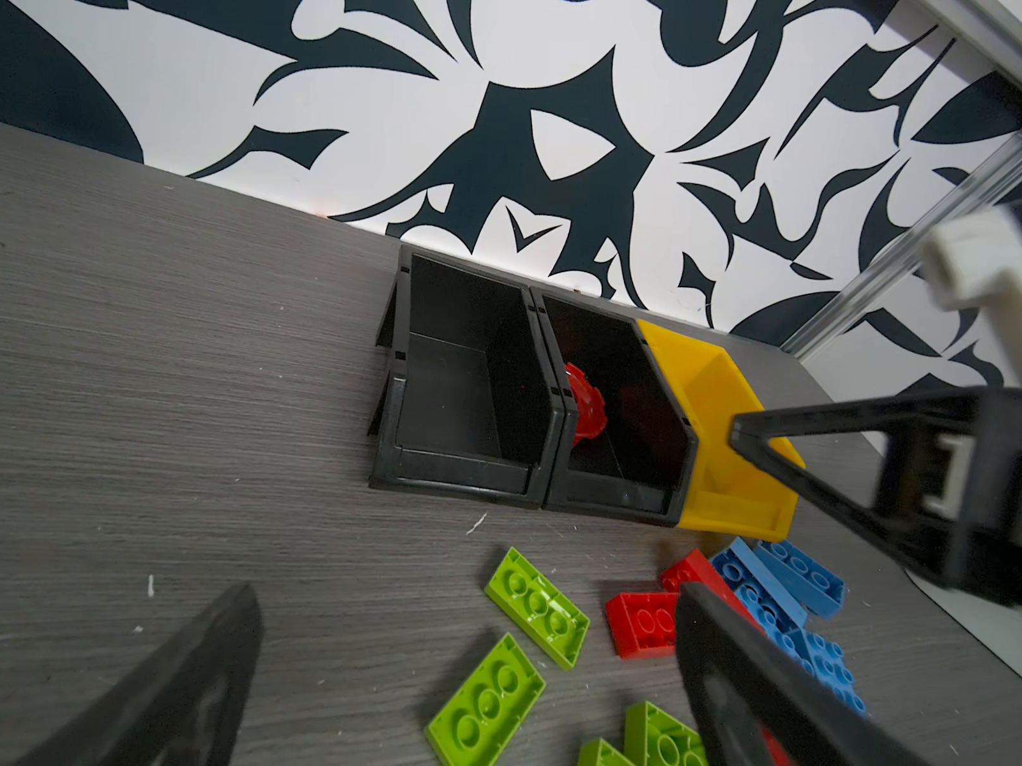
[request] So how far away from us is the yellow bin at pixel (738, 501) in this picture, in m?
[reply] 0.364m
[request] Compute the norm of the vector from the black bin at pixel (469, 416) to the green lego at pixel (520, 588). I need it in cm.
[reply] 13.6cm
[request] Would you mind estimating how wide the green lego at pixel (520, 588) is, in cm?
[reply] 3.4cm
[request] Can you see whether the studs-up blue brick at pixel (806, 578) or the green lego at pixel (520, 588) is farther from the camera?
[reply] the studs-up blue brick
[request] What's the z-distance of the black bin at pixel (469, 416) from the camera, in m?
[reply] 0.369m
